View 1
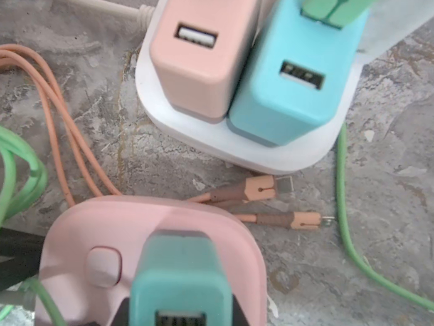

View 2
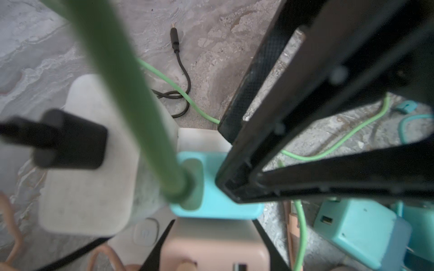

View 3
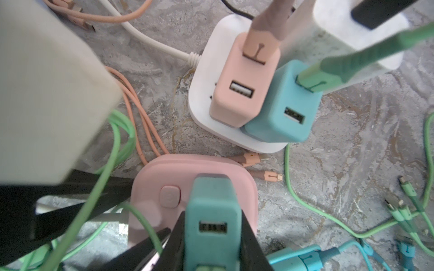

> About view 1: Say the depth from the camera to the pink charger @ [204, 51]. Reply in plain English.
Looking through the camera, the pink charger @ [204, 51] is about 0.079 m away.
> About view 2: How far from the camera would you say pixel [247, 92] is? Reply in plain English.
Measured from the camera, pixel [247, 92] is 0.078 m away.
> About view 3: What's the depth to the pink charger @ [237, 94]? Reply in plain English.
Measured from the camera, the pink charger @ [237, 94] is 0.076 m away.
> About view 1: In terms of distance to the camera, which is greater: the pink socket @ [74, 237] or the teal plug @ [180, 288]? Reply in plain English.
Of the two, the pink socket @ [74, 237] and the teal plug @ [180, 288], the farther is the pink socket.
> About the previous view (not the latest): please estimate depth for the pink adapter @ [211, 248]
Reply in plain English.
The pink adapter @ [211, 248] lies at roughly 0.056 m from the camera.
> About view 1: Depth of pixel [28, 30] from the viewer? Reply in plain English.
The camera's distance to pixel [28, 30] comes out to 0.149 m.
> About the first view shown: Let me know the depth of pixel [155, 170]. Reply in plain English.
The camera's distance to pixel [155, 170] comes out to 0.151 m.
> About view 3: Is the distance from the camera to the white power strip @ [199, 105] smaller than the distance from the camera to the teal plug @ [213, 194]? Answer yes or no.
No.
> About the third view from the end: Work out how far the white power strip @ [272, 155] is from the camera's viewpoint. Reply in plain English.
The white power strip @ [272, 155] is at a depth of 0.127 m.
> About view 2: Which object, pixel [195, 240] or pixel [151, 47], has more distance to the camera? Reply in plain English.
Between pixel [151, 47] and pixel [195, 240], the one that lies farther from the camera is pixel [151, 47].
